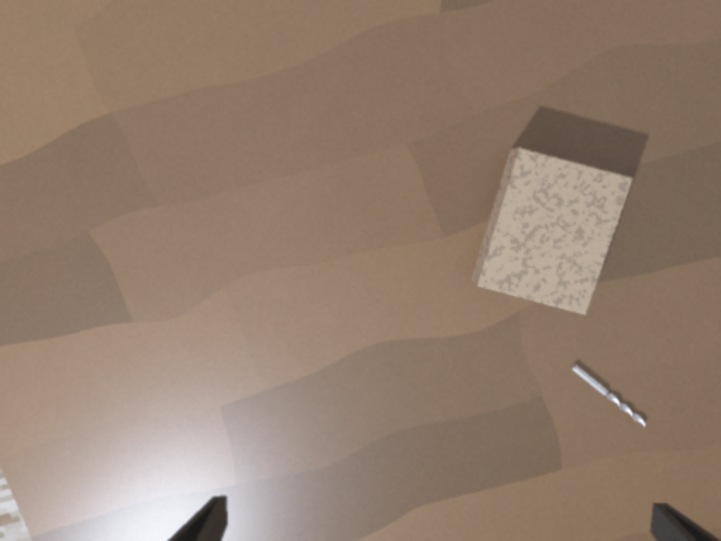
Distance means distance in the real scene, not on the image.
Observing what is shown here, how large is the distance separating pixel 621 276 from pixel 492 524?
16.6 cm

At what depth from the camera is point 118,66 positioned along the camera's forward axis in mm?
308

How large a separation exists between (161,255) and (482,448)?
218 mm

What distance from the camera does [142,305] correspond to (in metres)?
0.330

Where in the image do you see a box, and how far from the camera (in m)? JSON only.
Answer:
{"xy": [549, 230], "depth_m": 0.288}

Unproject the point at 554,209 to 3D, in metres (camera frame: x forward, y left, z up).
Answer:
(0.286, -0.098, 0.031)

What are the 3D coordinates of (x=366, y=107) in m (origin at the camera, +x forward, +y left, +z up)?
(0.305, -0.003, 0.088)

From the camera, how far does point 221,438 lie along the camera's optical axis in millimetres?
341

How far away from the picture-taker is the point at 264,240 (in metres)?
0.320

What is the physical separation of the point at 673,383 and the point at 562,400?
0.063 m

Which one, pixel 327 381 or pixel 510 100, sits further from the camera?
pixel 327 381

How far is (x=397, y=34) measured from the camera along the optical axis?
0.298 metres

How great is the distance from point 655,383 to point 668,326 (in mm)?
34

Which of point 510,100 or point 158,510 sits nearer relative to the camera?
point 510,100

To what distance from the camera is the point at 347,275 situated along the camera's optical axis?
32.1cm

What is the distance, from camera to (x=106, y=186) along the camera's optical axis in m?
0.319

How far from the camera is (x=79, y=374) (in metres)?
0.339
